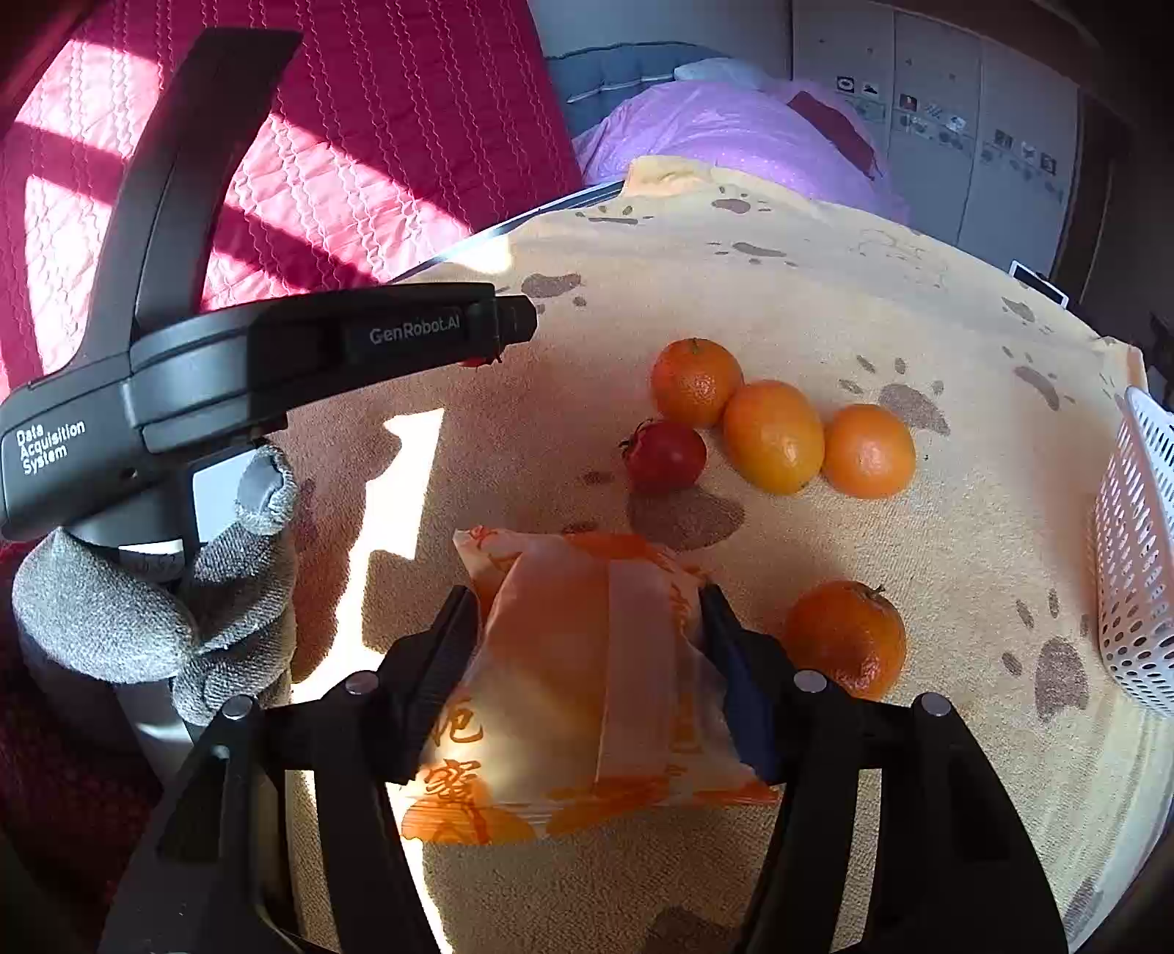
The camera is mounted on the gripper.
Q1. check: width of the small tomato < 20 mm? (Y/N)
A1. N

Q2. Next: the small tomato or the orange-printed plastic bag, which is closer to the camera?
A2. the orange-printed plastic bag

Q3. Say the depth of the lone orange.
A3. 96 mm

